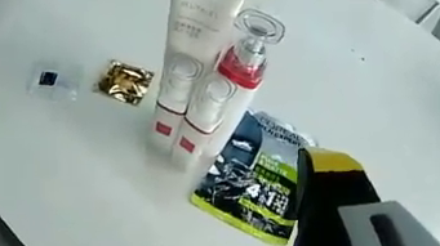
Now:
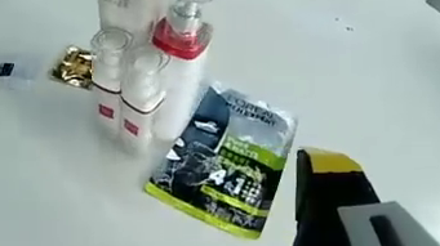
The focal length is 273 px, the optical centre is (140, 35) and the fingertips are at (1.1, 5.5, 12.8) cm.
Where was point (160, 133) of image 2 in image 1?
[209, 150]
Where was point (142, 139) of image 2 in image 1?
[194, 156]
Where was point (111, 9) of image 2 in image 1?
[182, 38]
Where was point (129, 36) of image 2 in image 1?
[199, 65]
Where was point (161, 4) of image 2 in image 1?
[232, 39]
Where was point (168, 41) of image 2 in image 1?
[233, 71]
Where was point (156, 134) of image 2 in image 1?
[205, 152]
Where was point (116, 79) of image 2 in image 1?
[182, 101]
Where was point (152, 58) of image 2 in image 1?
[222, 86]
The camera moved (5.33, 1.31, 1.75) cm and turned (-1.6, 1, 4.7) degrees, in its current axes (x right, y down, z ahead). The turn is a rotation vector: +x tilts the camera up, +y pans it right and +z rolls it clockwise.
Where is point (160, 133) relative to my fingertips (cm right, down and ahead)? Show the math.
Match in image 1: (209, 150)
Lens distortion: too large to triangulate
Estimated depth ≈ 24.7 cm
Right of the camera ≈ 2.0 cm
Down from the camera ≈ 9.3 cm
Offset = (right, down, depth) - fingertips = (2.0, 9.3, 24.7) - (1.1, 5.5, 12.8) = (0.9, 3.8, 11.9) cm
Is that point where the fingertips would close? no
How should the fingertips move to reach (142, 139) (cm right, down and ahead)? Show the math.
Match in image 1: (194, 156)
Lens distortion: too large to triangulate
Estimated depth ≈ 22.2 cm
Right of the camera ≈ 0.2 cm
Down from the camera ≈ 9.0 cm
Offset = (right, down, depth) - fingertips = (0.2, 9.0, 22.2) - (1.1, 5.5, 12.8) = (-0.9, 3.5, 9.4) cm
Is that point where the fingertips would close? no
